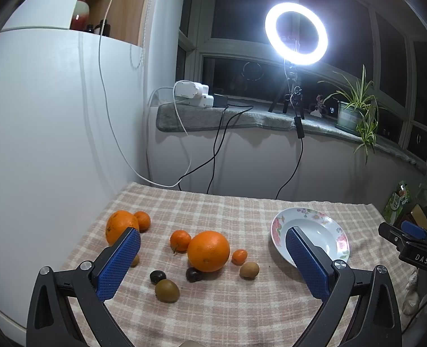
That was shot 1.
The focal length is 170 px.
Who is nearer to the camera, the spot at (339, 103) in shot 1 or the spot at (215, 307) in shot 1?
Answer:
spot at (215, 307) in shot 1
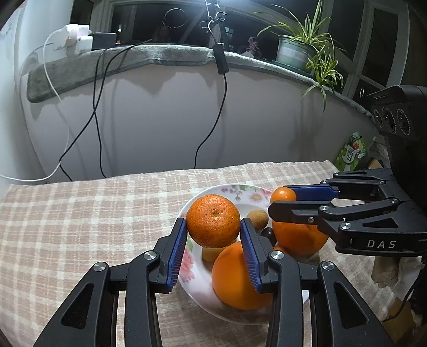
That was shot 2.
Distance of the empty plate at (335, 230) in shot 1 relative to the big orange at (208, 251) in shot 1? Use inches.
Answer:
11.2
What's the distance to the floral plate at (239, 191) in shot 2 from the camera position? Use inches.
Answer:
9.3
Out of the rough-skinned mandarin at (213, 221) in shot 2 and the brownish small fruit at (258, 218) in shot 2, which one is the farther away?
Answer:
brownish small fruit
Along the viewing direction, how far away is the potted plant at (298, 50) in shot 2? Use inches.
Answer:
14.8
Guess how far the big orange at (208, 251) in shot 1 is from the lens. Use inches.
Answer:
8.7
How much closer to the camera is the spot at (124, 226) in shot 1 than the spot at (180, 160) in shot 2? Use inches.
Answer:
8.9
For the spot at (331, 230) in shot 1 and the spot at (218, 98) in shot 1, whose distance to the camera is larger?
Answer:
spot at (218, 98) in shot 1
